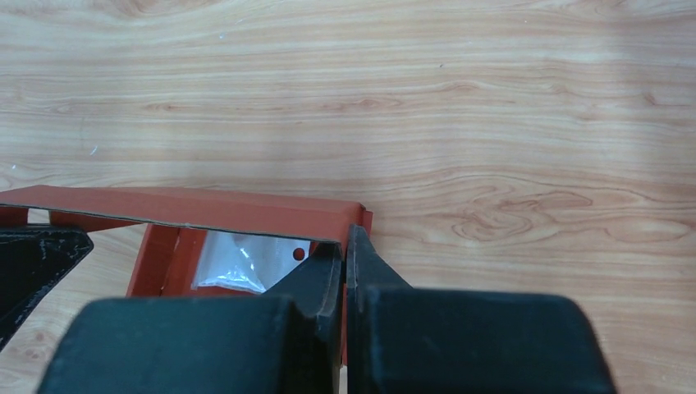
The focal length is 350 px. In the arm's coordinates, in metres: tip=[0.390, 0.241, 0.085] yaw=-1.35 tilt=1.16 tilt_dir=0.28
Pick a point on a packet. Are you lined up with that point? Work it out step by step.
Packet: pixel (247, 258)
Where the gripper would land, going straight down: (330, 237)
Error right in the picture ≈ -0.063 m
Error up in the picture ≈ -0.001 m
Picture right, in the arm's axes = (cos(yaw), sin(yaw)) = (cos(-1.35), sin(-1.35)) = (0.219, -0.976)
Picture up, in the arm's axes = (-sin(yaw), cos(yaw)) = (0.976, 0.219)
Move = error right · picture right + error up · picture up = -0.063 · (0.219, -0.976) + (-0.001) · (0.976, 0.219) = (-0.015, 0.061) m
Goal = tip + move = (0.390, 0.241) + (-0.015, 0.061) = (0.375, 0.302) m
Distance to move = √((-0.015)² + 0.061²) = 0.063 m
Lined up (within 0.02 m)? 0.063 ≥ 0.02, so no
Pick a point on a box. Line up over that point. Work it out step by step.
Box: pixel (247, 212)
Where the gripper would land, going straight down: (330, 237)
Error right in the picture ≈ -0.021 m
Error up in the picture ≈ 0.003 m
Picture right, in the arm's axes = (cos(yaw), sin(yaw)) = (cos(-1.35), sin(-1.35)) = (0.219, -0.976)
Picture up, in the arm's axes = (-sin(yaw), cos(yaw)) = (0.976, 0.219)
Move = error right · picture right + error up · picture up = -0.021 · (0.219, -0.976) + 0.003 · (0.976, 0.219) = (-0.002, 0.021) m
Goal = tip + move = (0.390, 0.241) + (-0.002, 0.021) = (0.388, 0.262) m
Distance to move = √((-0.002)² + 0.021²) = 0.021 m
Already lined up (within 0.02 m)? 0.021 ≥ 0.02, so no
